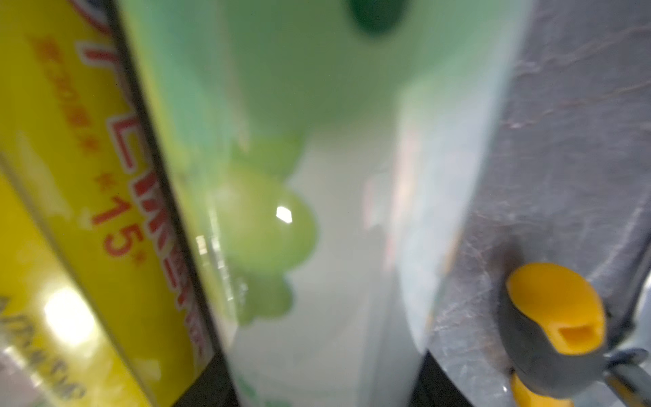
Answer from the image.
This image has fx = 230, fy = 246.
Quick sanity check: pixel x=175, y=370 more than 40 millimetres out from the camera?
yes
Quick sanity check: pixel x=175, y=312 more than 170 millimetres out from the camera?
no
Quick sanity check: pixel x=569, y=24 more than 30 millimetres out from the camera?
yes
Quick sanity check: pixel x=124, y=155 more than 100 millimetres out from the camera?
no
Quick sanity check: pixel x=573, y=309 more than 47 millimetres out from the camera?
yes
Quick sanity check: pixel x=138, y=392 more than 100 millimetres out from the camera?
no
